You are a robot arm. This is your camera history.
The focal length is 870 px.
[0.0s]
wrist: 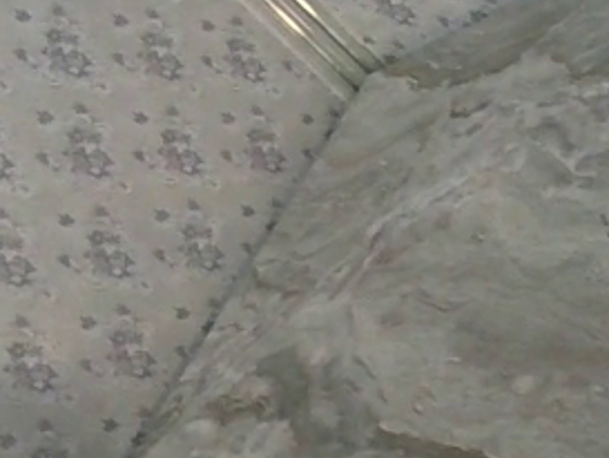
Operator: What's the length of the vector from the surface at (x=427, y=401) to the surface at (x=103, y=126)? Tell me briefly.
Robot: Estimated: 0.424 m.
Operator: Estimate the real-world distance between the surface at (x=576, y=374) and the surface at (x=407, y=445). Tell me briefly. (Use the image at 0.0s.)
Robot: Estimated: 0.090 m.
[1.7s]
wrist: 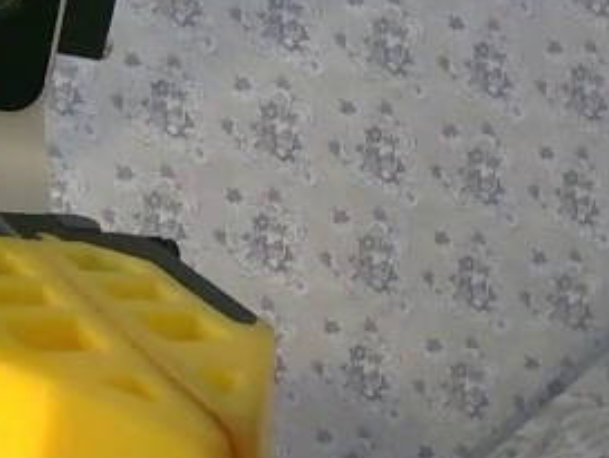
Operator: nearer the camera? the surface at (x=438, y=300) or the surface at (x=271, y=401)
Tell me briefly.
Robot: the surface at (x=271, y=401)
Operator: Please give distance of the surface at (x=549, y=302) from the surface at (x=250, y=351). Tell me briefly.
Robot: About 0.677 m.
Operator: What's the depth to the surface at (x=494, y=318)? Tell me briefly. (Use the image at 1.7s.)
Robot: Depth: 0.738 m.
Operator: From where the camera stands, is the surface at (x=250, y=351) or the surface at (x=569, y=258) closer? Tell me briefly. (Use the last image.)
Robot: Going with the surface at (x=250, y=351).
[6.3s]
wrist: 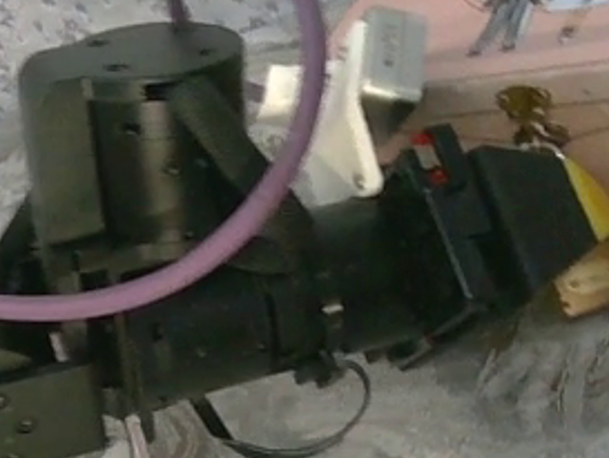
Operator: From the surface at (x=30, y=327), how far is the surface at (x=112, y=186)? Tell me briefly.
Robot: roughly 0.052 m
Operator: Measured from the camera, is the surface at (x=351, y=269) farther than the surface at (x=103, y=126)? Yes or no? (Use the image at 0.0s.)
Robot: no
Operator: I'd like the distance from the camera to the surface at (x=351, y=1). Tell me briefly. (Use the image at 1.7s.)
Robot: Estimated at 0.720 m.
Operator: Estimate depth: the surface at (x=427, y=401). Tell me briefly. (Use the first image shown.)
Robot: About 0.432 m from the camera.
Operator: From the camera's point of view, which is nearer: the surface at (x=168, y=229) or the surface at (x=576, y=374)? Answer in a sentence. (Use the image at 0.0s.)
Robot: The surface at (x=576, y=374) is closer.
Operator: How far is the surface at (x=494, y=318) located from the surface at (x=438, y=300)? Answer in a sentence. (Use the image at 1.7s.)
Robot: It's about 0.051 m.
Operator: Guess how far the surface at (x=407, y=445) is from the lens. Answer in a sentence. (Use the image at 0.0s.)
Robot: I'd say 0.420 m.
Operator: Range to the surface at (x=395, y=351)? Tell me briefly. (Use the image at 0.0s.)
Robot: Roughly 0.482 m from the viewpoint.
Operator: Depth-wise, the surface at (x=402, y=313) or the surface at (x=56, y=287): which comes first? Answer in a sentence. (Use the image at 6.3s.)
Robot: Pretty sure it's the surface at (x=56, y=287).
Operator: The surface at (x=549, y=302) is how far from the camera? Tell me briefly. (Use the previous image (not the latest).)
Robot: Looks like 0.753 m.
